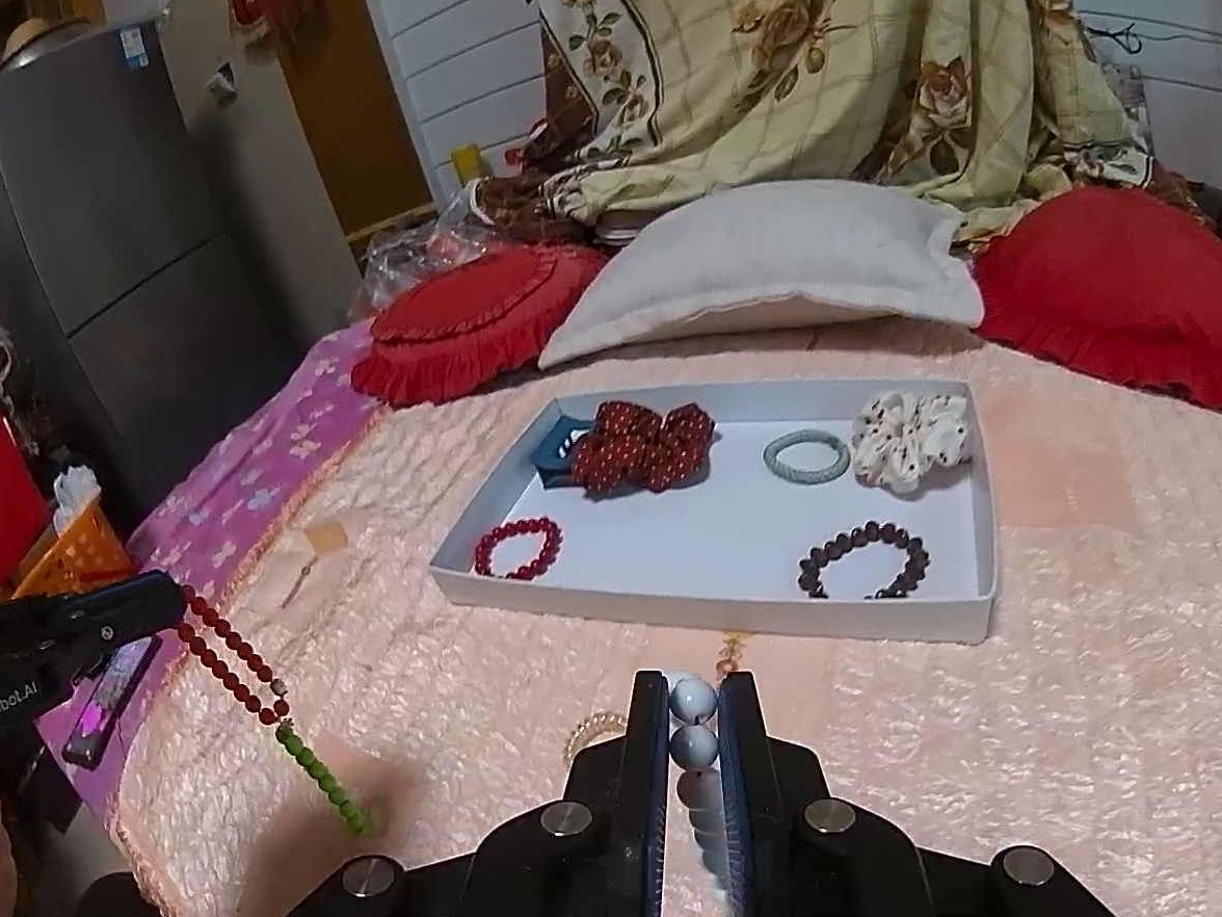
- Could you tell me how long the spotted scrunchie seen at column 646, row 450 is in the real world? In cm, please. Digits only.
= 9.4
- Depth comparison between the white pillow and the white shallow box: which is farther?
= white pillow
- What is the distance between the camera and the white scrunchie seen at column 906, row 436? In cm, please. Digits only.
= 37.4
